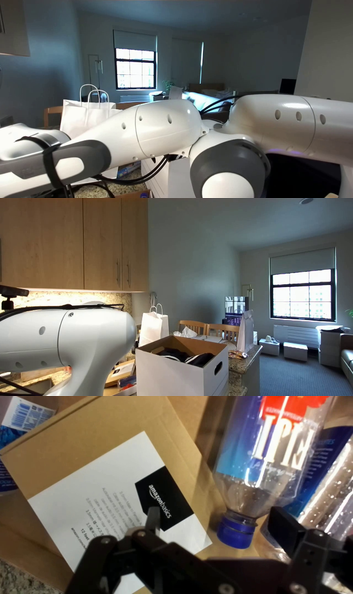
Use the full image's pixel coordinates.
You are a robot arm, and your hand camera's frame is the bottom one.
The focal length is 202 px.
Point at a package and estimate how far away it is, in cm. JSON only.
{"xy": [119, 472], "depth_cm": 20.1}
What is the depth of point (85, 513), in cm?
20.3
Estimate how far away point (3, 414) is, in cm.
17.9
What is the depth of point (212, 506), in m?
0.210
